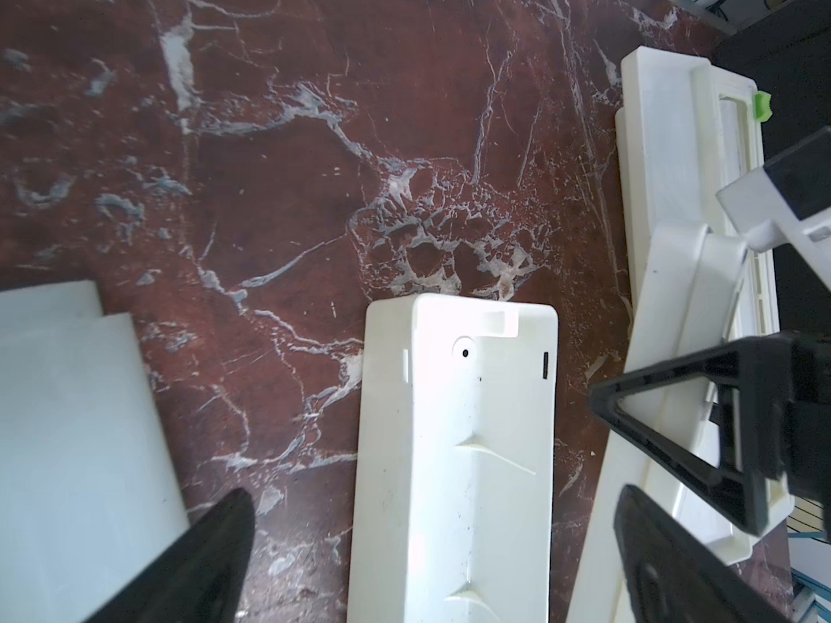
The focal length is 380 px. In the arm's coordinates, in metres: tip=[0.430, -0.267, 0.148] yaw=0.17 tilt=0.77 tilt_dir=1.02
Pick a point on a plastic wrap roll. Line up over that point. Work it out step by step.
Plastic wrap roll: pixel (32, 406)
Spot straight below the gripper: (301, 406)
Error right in the picture ~ -0.092 m
Error up in the picture ~ 0.019 m
Picture right, in the arm's axes = (cos(yaw), sin(yaw)) = (cos(0.17), sin(0.17)) = (0.986, 0.169)
Picture up, in the arm's axes = (-sin(yaw), cos(yaw)) = (-0.169, 0.986)
Move = error right * picture right + error up * picture up = -0.092 * (0.986, 0.169) + 0.019 * (-0.169, 0.986) = (-0.094, 0.003) m
New position = tip + move = (0.430, -0.267) + (-0.094, 0.003) = (0.336, -0.264) m
Length of the move = sqrt((-0.094)**2 + 0.003**2) = 0.094 m
Lined up before moving (within 0.02 m)? 0.094 >= 0.02, so no
